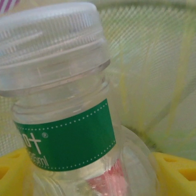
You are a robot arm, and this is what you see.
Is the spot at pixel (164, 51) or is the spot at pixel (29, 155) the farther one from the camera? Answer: the spot at pixel (164, 51)
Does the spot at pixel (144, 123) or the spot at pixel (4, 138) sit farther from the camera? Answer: the spot at pixel (144, 123)
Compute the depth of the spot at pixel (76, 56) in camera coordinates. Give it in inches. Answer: 2.6 in
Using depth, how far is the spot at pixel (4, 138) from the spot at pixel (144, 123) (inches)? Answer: 8.8 in
